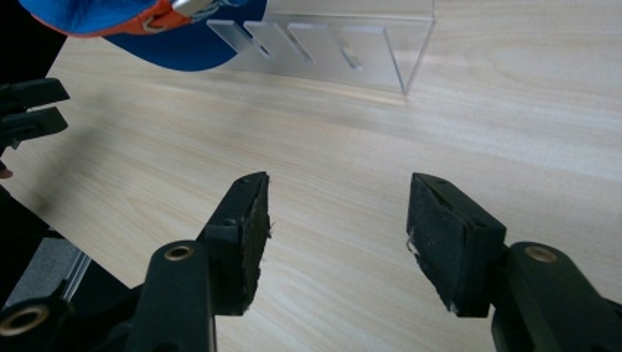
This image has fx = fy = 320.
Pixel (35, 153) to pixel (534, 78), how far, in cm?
55.5
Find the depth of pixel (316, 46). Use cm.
20.6
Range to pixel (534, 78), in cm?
19.1
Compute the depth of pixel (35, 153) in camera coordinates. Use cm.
42.3
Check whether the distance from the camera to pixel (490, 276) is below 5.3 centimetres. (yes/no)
no
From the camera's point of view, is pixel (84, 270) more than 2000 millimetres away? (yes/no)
no
